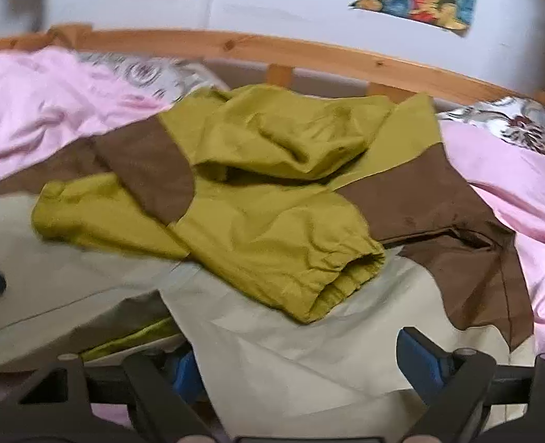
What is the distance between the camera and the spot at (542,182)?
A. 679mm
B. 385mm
B. 385mm
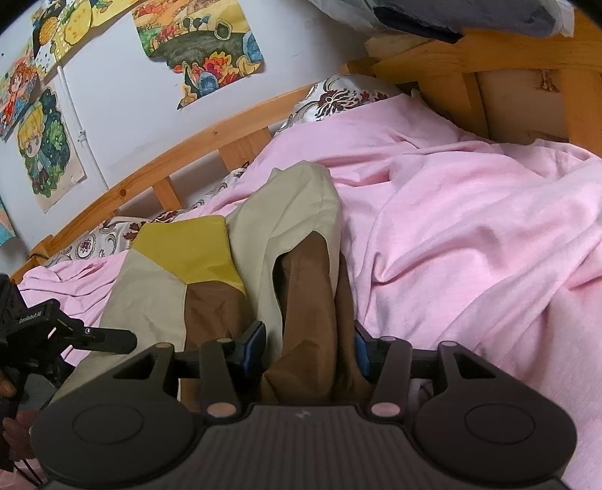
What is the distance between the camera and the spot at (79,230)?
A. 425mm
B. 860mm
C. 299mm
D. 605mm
D. 605mm
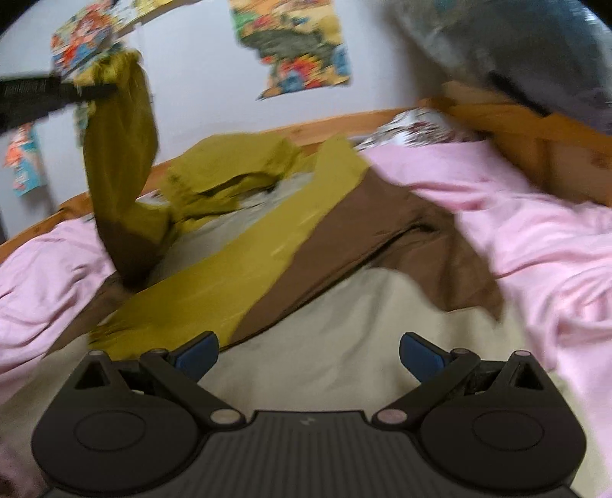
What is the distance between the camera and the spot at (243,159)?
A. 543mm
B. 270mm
A. 543mm
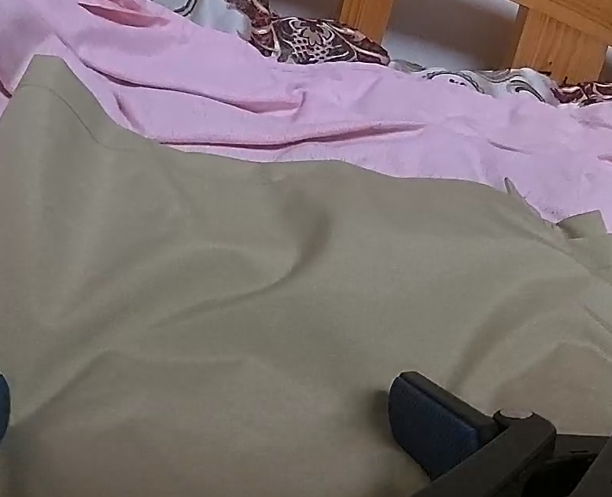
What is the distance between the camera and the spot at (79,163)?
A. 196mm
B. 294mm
A. 196mm
